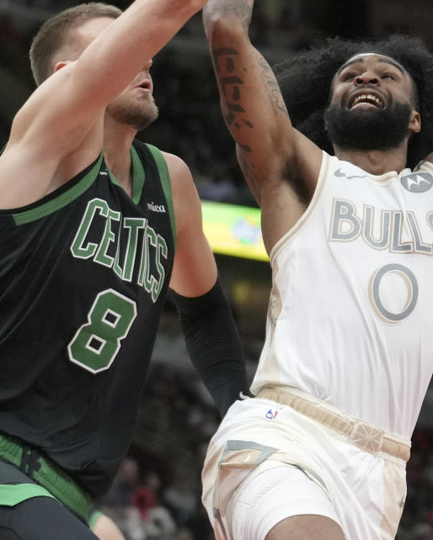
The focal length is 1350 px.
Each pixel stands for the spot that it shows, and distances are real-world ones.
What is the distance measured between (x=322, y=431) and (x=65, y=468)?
0.91m

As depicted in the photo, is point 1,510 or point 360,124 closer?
point 1,510

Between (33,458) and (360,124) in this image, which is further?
(360,124)

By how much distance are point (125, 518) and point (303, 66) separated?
1052cm

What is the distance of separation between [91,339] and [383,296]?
1069 mm

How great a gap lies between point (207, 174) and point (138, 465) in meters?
6.40

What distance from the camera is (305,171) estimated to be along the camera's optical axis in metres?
4.55

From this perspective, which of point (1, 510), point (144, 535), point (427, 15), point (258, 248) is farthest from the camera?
point (427, 15)

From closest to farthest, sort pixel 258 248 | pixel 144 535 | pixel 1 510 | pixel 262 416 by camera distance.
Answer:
pixel 1 510 < pixel 262 416 < pixel 144 535 < pixel 258 248

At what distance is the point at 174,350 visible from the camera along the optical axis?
22.2m

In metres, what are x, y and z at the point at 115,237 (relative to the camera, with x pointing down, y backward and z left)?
(-0.09, -3.80, 0.28)

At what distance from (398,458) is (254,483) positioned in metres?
0.56

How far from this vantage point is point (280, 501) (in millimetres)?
3821

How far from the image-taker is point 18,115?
3.81m

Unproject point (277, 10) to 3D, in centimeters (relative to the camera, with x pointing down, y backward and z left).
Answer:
(-550, -2830, -129)

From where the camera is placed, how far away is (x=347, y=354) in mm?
4224

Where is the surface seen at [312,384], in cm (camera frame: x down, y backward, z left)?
(36, -421, -30)

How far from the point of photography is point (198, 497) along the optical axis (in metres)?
18.4

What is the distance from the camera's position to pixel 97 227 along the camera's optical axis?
3758 millimetres

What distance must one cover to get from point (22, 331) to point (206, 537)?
43.9 ft

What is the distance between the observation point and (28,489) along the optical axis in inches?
131

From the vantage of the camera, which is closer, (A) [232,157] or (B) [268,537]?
(B) [268,537]

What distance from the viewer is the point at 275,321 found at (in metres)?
4.41
